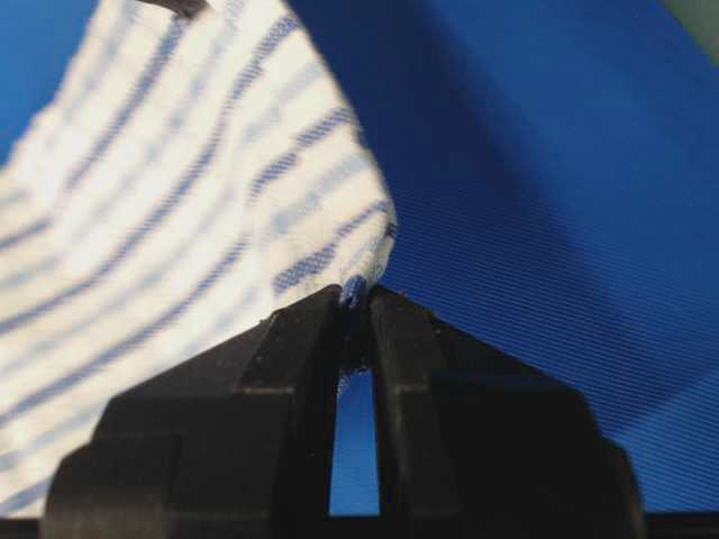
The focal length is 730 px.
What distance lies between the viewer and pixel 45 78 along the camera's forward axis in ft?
0.896

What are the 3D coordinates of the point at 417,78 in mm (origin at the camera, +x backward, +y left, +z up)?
(-256, -22, 71)

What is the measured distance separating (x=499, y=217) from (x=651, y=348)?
61 millimetres

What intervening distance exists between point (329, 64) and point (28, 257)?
126mm

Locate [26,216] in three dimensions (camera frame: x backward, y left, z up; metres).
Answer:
(-0.259, 0.117, 0.023)

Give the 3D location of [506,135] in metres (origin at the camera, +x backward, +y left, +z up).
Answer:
(-0.245, -0.051, 0.049)

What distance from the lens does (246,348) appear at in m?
0.103

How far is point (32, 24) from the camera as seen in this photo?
0.281 meters

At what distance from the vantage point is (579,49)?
250 millimetres

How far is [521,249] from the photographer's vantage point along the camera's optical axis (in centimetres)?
23.3

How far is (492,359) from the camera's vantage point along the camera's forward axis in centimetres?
9.9

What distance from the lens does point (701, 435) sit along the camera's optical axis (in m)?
0.210

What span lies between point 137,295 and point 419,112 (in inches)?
4.48

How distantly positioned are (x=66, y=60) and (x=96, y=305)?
9.9 centimetres

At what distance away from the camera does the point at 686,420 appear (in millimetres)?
212

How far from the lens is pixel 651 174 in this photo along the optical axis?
0.769ft

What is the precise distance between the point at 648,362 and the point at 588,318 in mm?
21

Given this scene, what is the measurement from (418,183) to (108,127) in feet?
0.368
